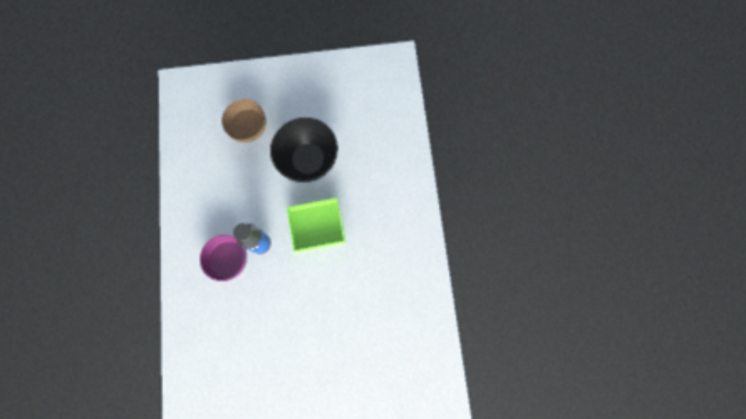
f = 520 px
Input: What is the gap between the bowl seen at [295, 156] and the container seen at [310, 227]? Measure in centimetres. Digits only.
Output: 4.0
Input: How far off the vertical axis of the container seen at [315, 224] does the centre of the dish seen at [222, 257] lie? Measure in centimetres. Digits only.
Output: 18.6
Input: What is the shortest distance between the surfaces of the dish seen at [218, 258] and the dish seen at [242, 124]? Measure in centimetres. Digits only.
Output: 19.2
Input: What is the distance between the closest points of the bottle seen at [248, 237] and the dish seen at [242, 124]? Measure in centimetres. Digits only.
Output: 18.5
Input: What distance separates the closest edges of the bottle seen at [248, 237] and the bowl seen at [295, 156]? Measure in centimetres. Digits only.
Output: 10.8
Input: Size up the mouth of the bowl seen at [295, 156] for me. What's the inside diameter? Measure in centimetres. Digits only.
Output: 12.7
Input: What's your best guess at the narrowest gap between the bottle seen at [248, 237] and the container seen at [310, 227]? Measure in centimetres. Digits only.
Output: 4.4
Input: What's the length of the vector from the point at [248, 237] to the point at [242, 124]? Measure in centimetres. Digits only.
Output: 29.7
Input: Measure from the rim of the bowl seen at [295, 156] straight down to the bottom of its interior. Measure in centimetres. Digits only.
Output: 5.9
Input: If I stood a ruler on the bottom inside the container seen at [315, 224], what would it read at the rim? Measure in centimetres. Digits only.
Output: 2.6
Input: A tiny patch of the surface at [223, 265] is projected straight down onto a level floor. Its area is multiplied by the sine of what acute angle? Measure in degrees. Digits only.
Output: 89
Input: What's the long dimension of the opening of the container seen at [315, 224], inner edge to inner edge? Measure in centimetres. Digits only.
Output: 9.6
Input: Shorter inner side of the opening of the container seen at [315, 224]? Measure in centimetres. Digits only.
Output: 8.3
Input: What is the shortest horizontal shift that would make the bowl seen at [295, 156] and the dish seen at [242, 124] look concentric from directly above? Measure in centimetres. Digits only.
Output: 14.9
